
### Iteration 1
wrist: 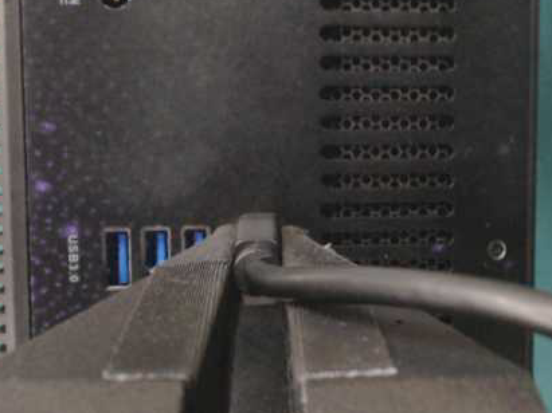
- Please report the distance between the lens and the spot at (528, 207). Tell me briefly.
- About 19.5cm from the camera.

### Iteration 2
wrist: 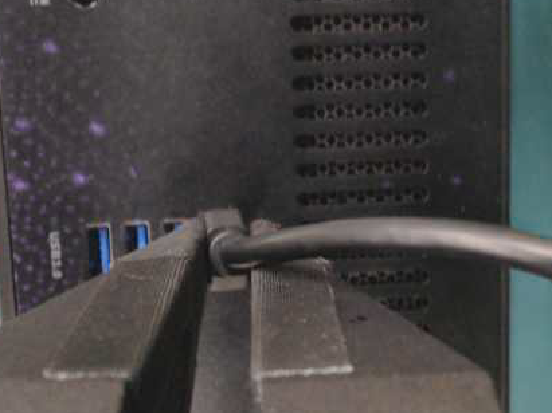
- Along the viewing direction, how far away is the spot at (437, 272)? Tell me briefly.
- That's 19.8cm.
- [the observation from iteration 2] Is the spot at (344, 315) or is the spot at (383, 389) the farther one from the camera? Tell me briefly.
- The spot at (344, 315) is further.

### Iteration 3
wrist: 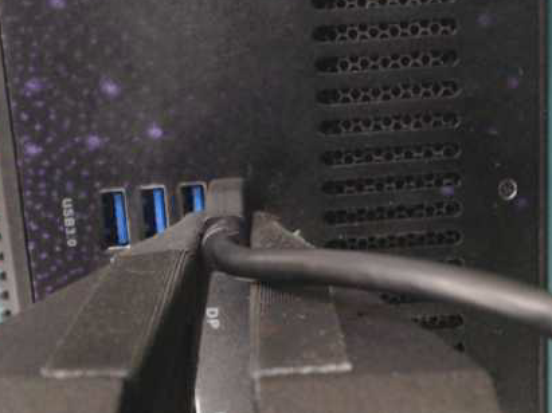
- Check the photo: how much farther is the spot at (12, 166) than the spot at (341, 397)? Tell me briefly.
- Estimated 8.7cm.
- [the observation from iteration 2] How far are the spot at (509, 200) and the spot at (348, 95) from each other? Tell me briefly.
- Just about 4.5cm.
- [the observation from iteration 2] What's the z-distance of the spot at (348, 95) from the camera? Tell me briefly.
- Roughly 19.1cm.
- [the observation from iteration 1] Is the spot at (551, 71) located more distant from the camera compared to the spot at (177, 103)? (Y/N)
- Y.
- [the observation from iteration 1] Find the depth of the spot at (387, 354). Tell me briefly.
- Approximately 9.7cm.
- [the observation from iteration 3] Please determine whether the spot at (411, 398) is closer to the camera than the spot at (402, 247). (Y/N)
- Y.
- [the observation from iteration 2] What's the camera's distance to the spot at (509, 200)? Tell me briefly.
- Roughly 20.0cm.
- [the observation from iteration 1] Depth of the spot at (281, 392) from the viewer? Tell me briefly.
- 19.2cm, roughly.
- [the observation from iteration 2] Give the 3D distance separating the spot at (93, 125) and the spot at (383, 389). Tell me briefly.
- About 11.5cm apart.
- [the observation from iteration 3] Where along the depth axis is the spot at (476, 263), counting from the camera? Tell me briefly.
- About 18.9cm.
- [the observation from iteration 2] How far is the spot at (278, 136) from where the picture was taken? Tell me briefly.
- I'd estimate 19.0cm.
